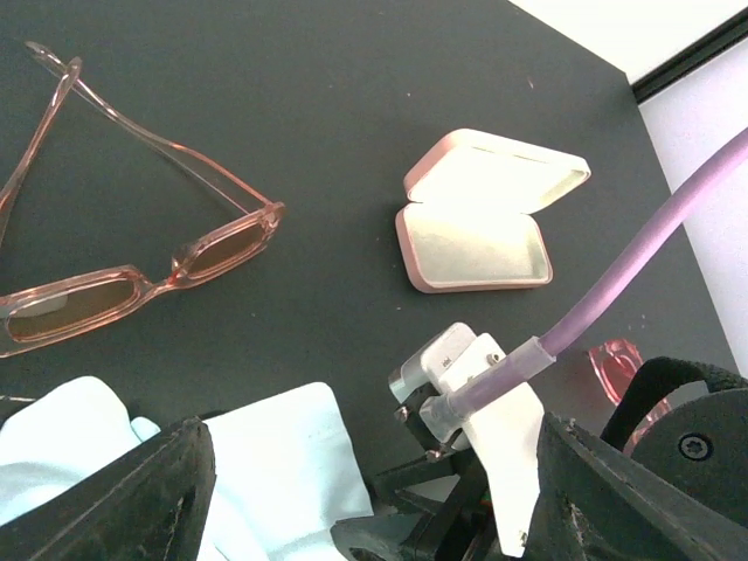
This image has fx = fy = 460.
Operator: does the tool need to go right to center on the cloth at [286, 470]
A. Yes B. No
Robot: B
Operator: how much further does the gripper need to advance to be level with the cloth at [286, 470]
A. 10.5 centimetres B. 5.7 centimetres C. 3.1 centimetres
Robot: A
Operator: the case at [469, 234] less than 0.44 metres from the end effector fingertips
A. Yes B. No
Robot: A
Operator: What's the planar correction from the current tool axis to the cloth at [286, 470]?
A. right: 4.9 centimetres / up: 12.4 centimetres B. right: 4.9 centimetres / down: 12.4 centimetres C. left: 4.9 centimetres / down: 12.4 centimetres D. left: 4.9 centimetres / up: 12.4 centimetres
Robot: C
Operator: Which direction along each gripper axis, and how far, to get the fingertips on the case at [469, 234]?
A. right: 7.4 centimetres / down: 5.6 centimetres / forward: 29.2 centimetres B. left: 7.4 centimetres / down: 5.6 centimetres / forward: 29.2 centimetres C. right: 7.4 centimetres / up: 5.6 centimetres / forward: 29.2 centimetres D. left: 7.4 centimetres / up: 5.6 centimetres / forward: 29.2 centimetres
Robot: A
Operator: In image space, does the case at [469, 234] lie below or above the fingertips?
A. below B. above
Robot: B
